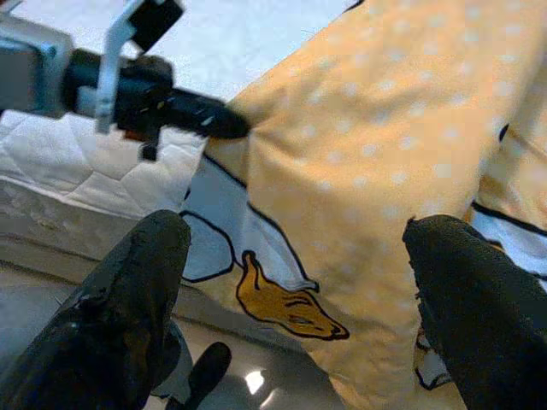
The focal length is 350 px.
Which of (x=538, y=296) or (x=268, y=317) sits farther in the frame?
(x=268, y=317)

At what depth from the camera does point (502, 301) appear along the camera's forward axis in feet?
0.208

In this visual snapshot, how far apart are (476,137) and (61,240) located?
634mm

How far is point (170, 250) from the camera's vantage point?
85 millimetres

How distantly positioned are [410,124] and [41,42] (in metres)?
0.244

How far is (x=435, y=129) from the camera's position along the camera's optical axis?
9.24 inches

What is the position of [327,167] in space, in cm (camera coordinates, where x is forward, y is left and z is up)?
(26.2, -4.2, 2.6)

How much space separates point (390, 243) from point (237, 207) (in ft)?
0.466

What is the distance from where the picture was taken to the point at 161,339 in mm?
72

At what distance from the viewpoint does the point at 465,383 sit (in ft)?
0.241

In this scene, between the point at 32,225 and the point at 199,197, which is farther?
the point at 32,225

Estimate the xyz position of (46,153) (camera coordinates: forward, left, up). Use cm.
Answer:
(43.4, 28.6, 6.2)

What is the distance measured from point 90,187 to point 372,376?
0.391 metres

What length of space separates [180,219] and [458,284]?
0.072 metres

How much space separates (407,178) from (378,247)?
2.02 inches

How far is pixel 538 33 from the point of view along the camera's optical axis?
23.6 cm

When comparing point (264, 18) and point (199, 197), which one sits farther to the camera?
point (264, 18)

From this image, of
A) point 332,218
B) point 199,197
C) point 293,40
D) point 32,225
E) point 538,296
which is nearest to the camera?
point 538,296

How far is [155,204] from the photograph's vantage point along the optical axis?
400 mm

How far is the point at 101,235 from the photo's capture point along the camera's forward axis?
525 mm

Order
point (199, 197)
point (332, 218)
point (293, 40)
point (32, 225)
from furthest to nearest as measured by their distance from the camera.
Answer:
point (32, 225)
point (293, 40)
point (199, 197)
point (332, 218)

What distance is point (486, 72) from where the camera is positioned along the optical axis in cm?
23.5

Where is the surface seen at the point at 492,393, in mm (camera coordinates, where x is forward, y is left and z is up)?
(65, -42, -36)
